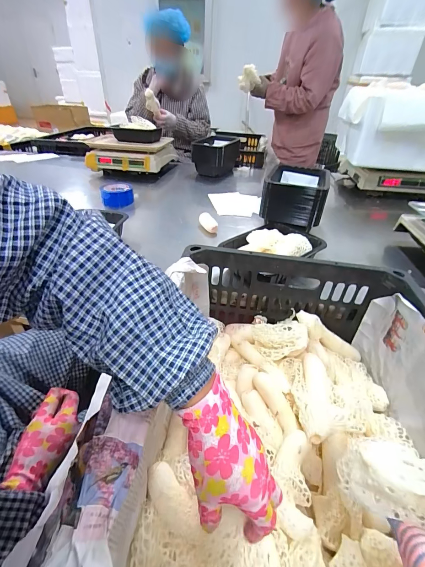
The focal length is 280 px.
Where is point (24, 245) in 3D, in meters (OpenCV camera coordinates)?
(-0.150, -0.030, 0.214)

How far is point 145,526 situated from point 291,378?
0.952 feet

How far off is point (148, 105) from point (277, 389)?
4.779 feet

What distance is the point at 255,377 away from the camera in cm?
46.3

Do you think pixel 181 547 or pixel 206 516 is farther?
pixel 181 547

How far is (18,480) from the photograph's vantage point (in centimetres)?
33.6

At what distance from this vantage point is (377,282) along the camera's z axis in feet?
1.611

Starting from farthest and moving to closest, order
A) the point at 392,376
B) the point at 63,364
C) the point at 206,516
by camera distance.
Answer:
the point at 63,364 → the point at 392,376 → the point at 206,516

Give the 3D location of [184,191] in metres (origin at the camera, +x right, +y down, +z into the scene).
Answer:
(-0.117, -0.377, 1.105)

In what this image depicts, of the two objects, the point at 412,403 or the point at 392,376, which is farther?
the point at 392,376

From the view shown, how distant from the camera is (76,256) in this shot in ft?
0.737

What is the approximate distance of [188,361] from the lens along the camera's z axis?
22.9 cm

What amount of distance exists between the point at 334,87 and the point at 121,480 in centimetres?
169.5

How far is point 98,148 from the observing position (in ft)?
3.584

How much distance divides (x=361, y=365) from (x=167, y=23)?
5.878 feet

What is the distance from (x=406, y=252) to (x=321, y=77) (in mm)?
985

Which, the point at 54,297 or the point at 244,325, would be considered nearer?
the point at 54,297

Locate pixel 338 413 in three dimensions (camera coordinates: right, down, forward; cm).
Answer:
(16.9, 17.4, 38.5)

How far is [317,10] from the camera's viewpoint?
3.596ft

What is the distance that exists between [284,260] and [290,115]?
1.214 meters

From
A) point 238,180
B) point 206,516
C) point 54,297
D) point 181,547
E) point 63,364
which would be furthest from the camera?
point 238,180

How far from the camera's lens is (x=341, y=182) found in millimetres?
1200

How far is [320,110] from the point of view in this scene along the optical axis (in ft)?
4.471
